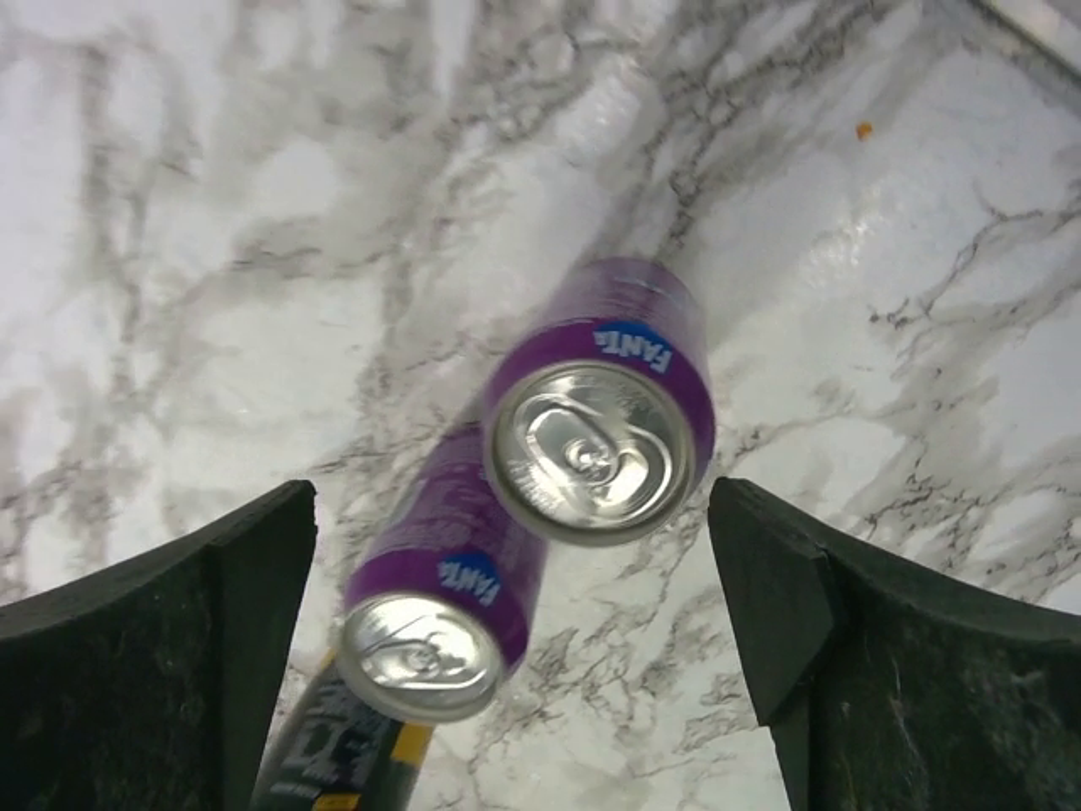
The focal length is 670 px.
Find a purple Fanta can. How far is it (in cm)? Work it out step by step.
Pixel: (598, 404)
Endpoints: (483, 416), (708, 391)
Size in the image = sqrt((708 - 483)^2 + (416 - 391)^2) = 226 px
Physical size: about 5.9 cm
Depth = focal length * physical size / size in the image = 670 * 5.9 / 226 = 17.5 cm
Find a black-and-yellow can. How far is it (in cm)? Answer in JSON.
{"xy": [340, 756], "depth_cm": 23.4}
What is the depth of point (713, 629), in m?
0.328
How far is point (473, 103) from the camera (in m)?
0.248
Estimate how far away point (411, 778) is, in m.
0.251
